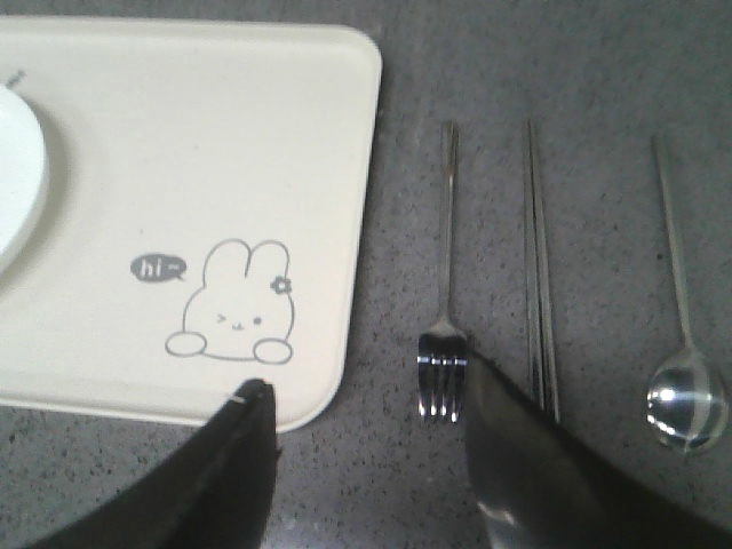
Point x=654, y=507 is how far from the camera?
Looks like 6.8cm.
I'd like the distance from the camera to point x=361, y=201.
Estimated at 31.7cm.
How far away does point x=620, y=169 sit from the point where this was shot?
32.7cm.
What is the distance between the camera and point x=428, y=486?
It's roughly 26.4cm from the lens.
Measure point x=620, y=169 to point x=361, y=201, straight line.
Estimated: 15.1cm.
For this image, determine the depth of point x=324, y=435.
Around 27.7cm.
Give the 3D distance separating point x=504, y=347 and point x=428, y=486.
The distance is about 7.8cm.
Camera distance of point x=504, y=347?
Estimated at 28.8cm.
